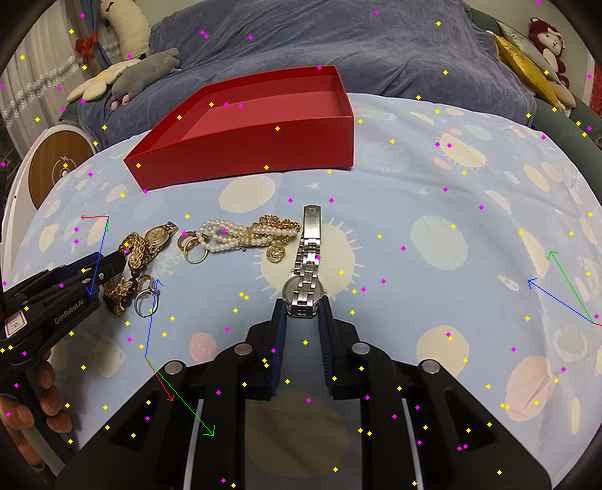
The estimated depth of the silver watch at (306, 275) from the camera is 5 inches.
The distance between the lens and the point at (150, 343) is 5 inches.
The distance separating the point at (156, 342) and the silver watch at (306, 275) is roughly 4 inches.
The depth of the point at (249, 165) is 8 inches.
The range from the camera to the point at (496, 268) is 5 inches.
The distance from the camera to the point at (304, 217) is 6 inches.
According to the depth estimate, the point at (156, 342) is 5 inches from the camera.
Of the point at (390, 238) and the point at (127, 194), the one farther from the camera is the point at (127, 194).
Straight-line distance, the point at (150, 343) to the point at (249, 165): 7 inches.
